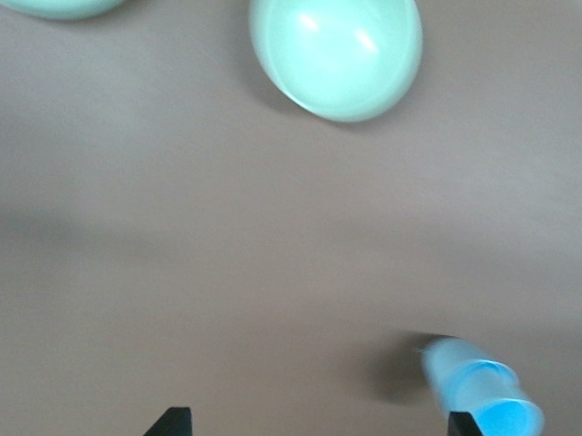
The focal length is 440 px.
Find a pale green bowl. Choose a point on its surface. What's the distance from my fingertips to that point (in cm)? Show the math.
Where the fingertips would meet: pixel (320, 434), depth ~ 16.4 cm
Pale green bowl: pixel (335, 53), depth ~ 40.5 cm
Ahead = object depth - fingertip depth = 40.5 - 16.4 = 24.1 cm
Right of the fingertips ~ -0.1 cm
Down from the fingertips ~ -26.6 cm
Distance = sqrt(ahead**2 + right**2 + down**2) = sqrt(24.1**2 + (-0.1)**2 + (-26.6)**2) = 35.9 cm
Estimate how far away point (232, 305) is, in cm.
46.6
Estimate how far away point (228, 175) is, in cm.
43.2
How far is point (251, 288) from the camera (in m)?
0.465
